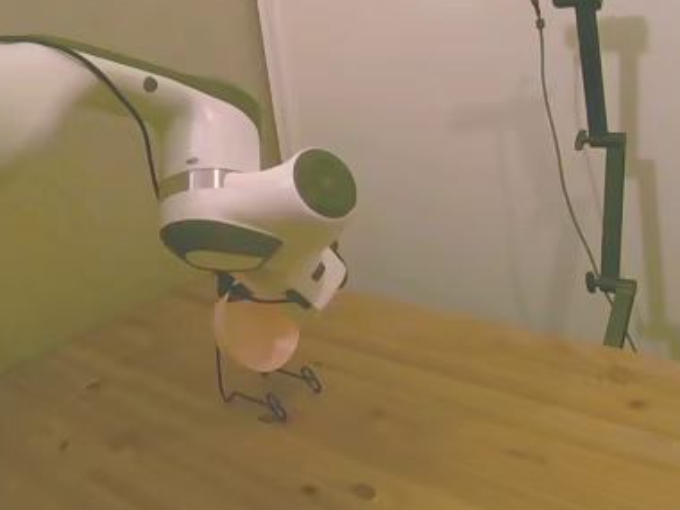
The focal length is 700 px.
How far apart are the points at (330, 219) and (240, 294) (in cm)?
28.9
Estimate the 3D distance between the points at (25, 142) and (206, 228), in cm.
17.4
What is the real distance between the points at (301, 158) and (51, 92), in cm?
21.6
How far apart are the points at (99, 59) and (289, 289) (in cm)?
30.4
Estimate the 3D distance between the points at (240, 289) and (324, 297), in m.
0.147
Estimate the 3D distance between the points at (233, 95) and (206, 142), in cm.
5.8
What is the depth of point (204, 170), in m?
0.620
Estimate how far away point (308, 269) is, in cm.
74.4
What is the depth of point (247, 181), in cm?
61.7
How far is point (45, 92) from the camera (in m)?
0.502
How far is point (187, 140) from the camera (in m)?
0.636
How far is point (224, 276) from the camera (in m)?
0.854
